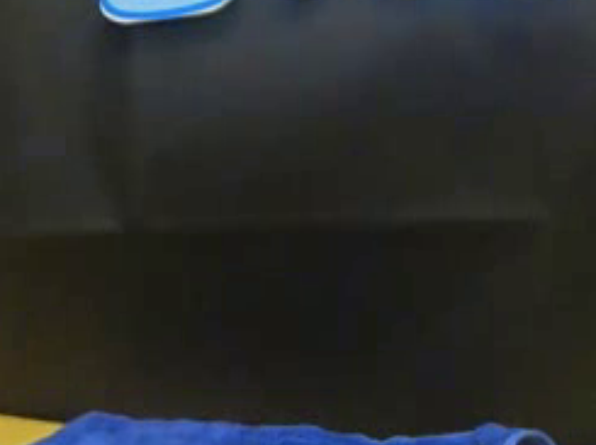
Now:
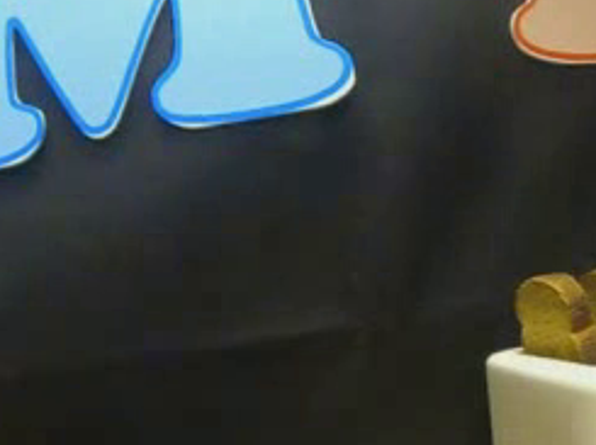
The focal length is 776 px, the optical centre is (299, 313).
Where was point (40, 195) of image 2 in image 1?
[226, 49]
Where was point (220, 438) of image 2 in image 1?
[386, 324]
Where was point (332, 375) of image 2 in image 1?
[514, 272]
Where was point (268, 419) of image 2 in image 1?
[440, 310]
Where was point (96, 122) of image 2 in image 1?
out of view
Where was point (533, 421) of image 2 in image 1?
out of view
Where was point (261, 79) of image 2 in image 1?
out of view
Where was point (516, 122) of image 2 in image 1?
out of view
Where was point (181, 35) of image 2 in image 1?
out of view
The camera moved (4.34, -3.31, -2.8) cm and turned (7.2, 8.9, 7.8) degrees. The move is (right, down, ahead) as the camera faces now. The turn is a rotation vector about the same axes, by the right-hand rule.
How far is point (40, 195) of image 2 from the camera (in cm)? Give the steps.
Match in image 1: (226, 49)
Lens distortion: too large to triangulate
Estimated depth ≈ 58.5 cm
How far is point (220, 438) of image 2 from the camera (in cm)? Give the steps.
Match in image 1: (386, 324)
Lens distortion: too large to triangulate
Estimated depth ≈ 59.8 cm
